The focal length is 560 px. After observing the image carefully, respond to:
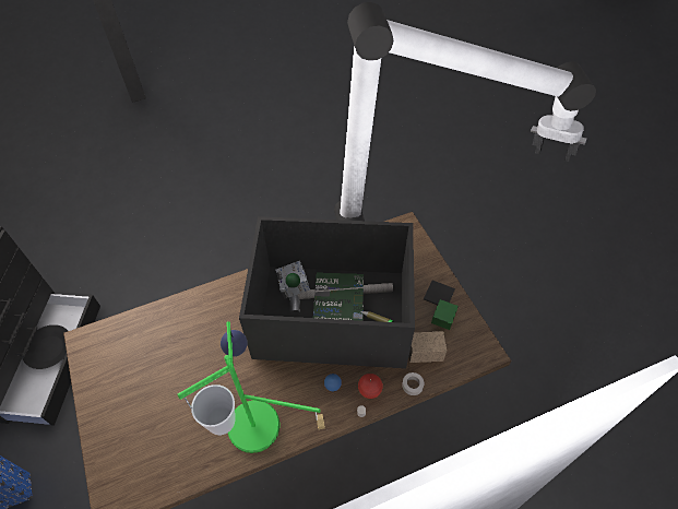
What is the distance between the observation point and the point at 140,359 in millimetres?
1462

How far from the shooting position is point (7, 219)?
2.563 metres

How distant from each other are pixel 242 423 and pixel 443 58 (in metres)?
0.938

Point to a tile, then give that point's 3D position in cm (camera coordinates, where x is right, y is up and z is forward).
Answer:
(438, 293), at (27.4, -10.7, 156.7)

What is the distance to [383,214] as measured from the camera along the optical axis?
2558 mm

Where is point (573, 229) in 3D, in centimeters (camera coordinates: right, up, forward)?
(102.6, 10.7, 249.9)

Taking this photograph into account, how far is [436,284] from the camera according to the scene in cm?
158.4

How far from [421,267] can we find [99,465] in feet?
3.205

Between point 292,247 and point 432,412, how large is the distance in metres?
0.890

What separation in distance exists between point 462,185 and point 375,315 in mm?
1367

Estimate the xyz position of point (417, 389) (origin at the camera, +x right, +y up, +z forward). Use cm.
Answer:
(19.3, -33.2, 139.3)

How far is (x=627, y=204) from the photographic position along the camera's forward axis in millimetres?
2579

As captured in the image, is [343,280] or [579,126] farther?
[343,280]

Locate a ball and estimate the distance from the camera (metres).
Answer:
(236,343), 1.167 metres

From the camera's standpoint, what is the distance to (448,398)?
6.749ft

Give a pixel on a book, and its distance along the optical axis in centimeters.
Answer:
(341, 298), 153.4 centimeters

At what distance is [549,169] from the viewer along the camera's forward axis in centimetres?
270.9

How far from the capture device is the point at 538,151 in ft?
4.828

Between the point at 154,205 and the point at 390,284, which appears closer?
the point at 390,284
